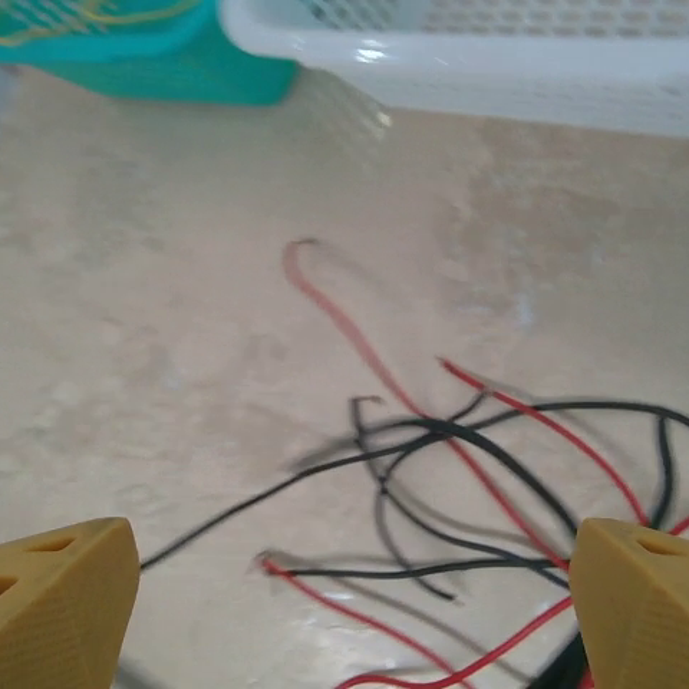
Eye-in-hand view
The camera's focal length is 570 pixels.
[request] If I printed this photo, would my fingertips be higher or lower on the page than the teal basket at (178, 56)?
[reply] lower
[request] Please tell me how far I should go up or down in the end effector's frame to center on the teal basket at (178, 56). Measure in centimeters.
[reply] up by 7.3 centimeters
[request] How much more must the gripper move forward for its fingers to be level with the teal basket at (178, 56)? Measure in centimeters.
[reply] 25.4 centimeters
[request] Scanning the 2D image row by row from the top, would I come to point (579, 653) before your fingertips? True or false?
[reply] false
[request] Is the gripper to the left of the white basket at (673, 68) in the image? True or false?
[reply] true
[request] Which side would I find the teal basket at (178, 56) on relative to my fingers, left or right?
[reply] left
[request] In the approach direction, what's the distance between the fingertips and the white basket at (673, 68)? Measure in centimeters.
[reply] 11.8 centimeters
